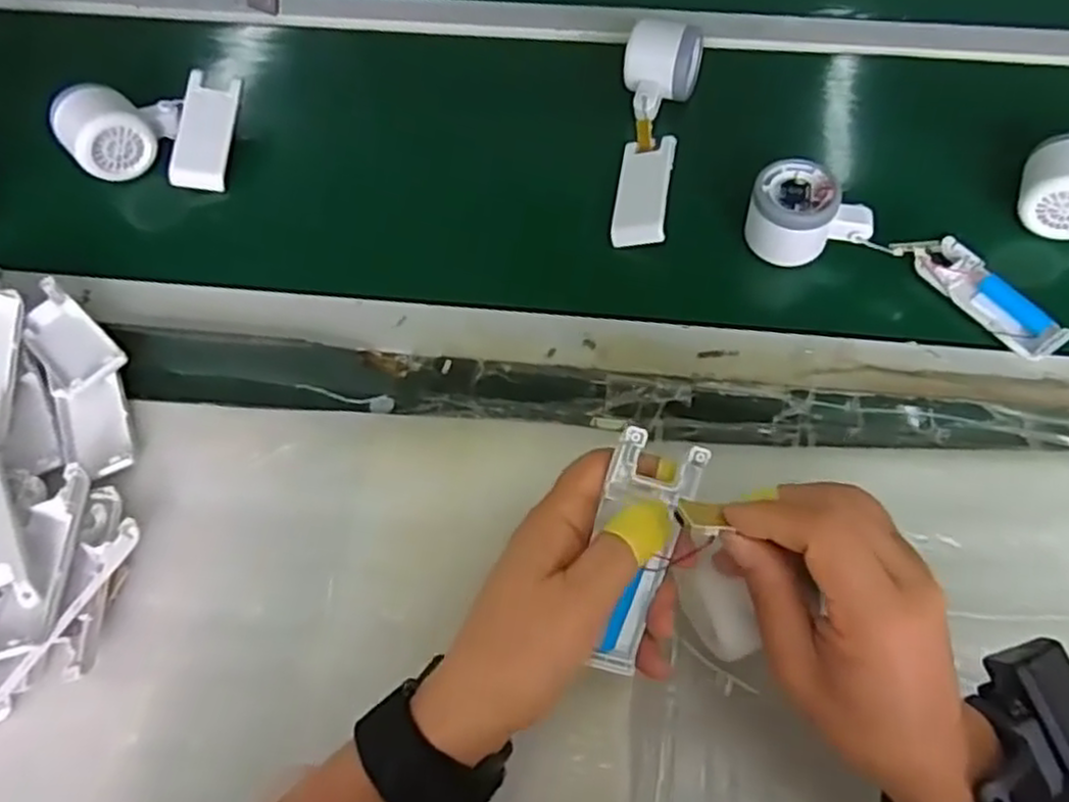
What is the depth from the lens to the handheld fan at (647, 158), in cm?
57.1
